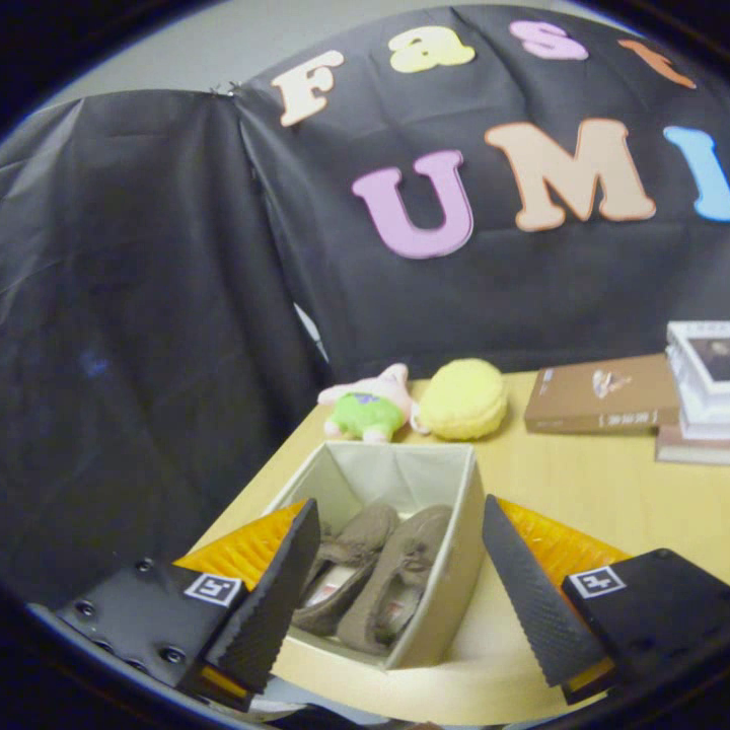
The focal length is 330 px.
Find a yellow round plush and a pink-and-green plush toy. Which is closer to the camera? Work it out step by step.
Yellow round plush: pixel (461, 404), depth ≈ 54.4 cm
Pink-and-green plush toy: pixel (376, 407), depth ≈ 61.1 cm
Comparison: 54.4 < 61.1
Answer: yellow round plush
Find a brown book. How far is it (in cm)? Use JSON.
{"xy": [601, 396], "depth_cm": 48.5}
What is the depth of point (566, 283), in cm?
72.7
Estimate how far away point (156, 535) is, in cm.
47.3
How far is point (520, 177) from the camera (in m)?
0.61
